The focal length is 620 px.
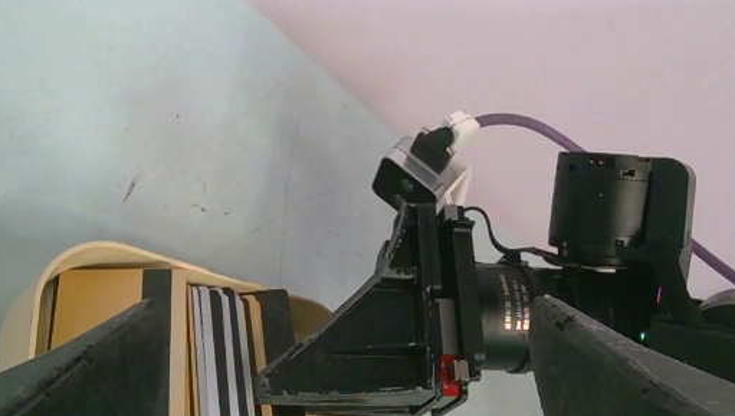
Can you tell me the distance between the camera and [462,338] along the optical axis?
28.1 centimetres

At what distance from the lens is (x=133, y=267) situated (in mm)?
275

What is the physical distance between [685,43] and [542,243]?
0.294 m

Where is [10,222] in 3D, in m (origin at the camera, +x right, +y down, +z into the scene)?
(-0.166, 0.007, 0.282)

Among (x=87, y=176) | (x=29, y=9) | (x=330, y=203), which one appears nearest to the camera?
(x=87, y=176)

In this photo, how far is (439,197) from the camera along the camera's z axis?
350mm

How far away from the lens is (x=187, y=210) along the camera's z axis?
37.2 centimetres

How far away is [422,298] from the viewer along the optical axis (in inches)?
11.41

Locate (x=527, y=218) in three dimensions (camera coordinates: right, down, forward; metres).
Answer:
(0.194, 0.013, 0.757)

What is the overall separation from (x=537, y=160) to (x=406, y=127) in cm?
15.5

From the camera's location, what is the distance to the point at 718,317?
0.286 metres

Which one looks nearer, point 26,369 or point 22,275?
point 26,369

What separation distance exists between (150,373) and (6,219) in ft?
0.629

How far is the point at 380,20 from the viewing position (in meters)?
0.567

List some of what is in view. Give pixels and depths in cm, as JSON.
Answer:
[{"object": "cards", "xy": [209, 383], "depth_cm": 27.2}, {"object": "tray", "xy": [87, 261], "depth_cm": 25.8}]

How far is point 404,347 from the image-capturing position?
28.4 centimetres

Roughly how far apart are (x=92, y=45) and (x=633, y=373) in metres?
0.372

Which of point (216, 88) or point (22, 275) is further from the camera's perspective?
point (216, 88)
